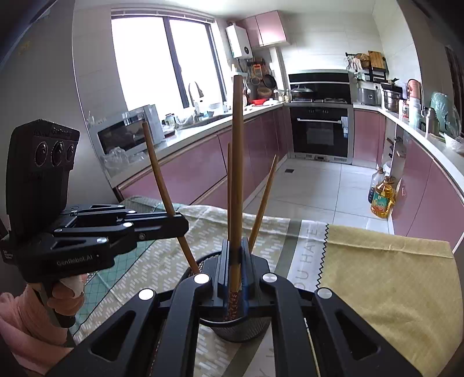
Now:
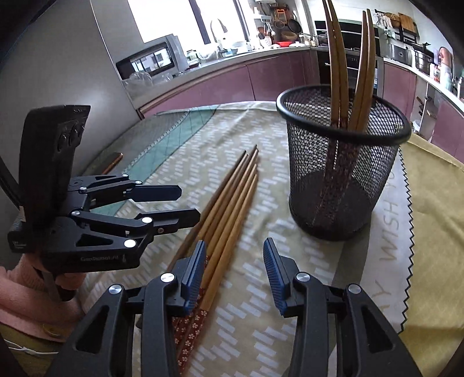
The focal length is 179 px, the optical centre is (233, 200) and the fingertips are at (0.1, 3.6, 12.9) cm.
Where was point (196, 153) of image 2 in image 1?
[157, 261]
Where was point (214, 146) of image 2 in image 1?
[169, 256]
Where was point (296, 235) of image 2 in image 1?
[211, 336]
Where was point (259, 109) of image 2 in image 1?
[207, 219]
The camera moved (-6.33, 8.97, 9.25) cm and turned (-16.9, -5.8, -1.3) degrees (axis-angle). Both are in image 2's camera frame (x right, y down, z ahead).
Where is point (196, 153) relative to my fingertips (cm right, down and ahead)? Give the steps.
Same point in image 1: (157, 261)
Lens distortion: too large to triangulate
Estimated depth ≈ 26.1 cm
Right of the camera ≈ -5.5 cm
Down from the camera ≈ -7.2 cm
Offset = (right, down, depth) − fingertips = (-5.5, -7.2, 26.1) − (0.1, 3.6, 12.9) = (-5.6, -10.8, 13.2) cm
Is that point where the fingertips would close? no
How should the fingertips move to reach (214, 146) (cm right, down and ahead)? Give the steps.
Same point in image 1: (169, 256)
Lens distortion: too large to triangulate
Estimated depth ≈ 26.0 cm
Right of the camera ≈ -2.8 cm
Down from the camera ≈ -8.2 cm
Offset = (right, down, depth) − fingertips = (-2.8, -8.2, 26.0) − (0.1, 3.6, 12.9) = (-2.9, -11.8, 13.1) cm
Is that point where the fingertips would close? no
